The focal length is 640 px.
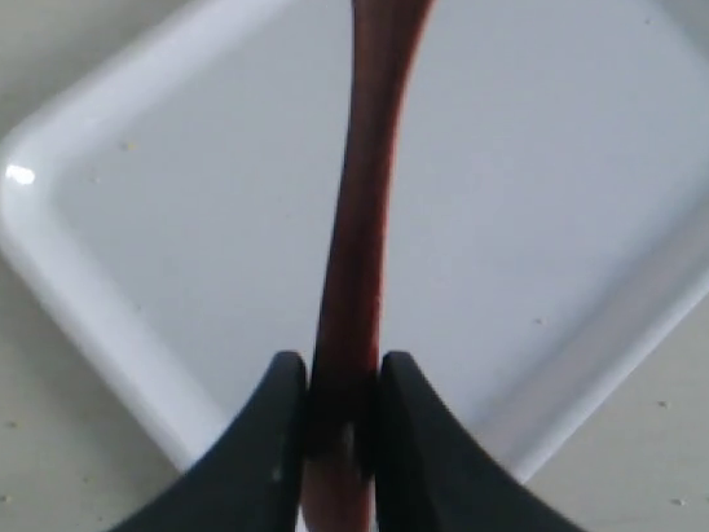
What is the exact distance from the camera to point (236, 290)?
0.218 meters

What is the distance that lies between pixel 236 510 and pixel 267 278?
15.2 centimetres

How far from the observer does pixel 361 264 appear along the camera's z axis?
0.346 ft

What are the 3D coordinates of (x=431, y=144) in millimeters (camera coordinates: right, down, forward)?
(28, -45, 232)

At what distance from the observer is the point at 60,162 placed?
0.215 m

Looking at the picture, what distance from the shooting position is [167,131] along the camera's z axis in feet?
0.729

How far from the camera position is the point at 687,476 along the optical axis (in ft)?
0.743

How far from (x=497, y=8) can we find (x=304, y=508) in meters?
0.203

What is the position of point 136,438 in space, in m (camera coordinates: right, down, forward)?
(-0.070, 0.055, 0.209)

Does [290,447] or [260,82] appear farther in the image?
[260,82]

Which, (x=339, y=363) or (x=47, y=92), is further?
(x=47, y=92)

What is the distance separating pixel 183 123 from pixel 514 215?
12.3 centimetres

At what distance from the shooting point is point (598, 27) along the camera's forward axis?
0.805 ft

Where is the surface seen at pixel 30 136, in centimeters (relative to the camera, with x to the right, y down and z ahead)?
(-10.7, -4.3, 20.9)

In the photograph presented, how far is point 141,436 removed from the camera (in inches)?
8.25

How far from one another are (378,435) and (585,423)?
0.469ft

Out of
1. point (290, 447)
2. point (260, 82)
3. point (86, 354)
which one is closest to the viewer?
point (290, 447)

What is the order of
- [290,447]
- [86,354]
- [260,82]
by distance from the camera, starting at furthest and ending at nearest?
[260,82]
[86,354]
[290,447]

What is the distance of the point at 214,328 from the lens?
215mm

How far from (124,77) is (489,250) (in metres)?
0.141

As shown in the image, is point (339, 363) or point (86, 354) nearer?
point (339, 363)

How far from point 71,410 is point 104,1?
0.144 meters

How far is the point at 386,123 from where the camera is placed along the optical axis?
0.106m
